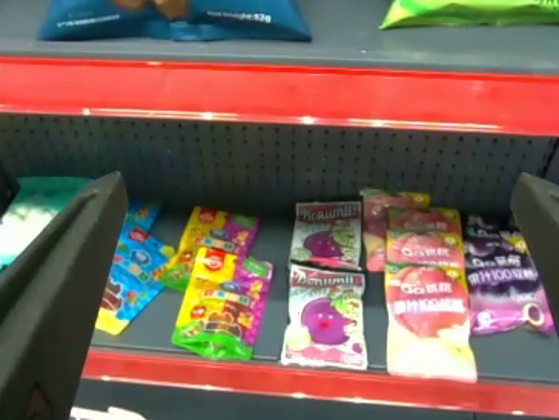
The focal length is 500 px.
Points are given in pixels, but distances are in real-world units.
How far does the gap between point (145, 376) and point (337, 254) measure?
322 mm

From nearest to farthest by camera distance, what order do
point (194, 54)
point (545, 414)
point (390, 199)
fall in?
point (194, 54) → point (545, 414) → point (390, 199)

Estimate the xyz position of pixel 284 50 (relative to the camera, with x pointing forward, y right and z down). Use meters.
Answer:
(0.379, 0.004, -0.119)

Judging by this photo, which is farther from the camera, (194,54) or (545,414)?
(545,414)

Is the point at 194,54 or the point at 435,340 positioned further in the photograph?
the point at 435,340

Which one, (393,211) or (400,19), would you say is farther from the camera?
(393,211)

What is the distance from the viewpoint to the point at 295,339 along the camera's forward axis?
666 mm

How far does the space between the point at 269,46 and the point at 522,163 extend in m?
0.559

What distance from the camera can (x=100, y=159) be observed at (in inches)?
34.54

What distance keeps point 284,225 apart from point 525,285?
37.2 centimetres

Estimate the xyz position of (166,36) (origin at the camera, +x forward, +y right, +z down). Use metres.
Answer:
(0.398, -0.089, -0.136)

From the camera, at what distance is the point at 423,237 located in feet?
2.527

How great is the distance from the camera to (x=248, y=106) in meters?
0.376

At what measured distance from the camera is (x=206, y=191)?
89.2cm

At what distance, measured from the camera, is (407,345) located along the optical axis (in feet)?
2.166

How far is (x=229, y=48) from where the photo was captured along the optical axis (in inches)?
15.11

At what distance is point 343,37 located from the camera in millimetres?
398

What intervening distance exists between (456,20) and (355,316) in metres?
0.407

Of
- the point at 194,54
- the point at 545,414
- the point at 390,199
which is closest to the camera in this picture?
the point at 194,54

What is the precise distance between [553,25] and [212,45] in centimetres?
27.9

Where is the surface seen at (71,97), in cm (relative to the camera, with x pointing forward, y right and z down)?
(39.2, -16.1, -8.7)

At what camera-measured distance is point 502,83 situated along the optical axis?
35.4 cm

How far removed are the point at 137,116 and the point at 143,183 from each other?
20.88 inches
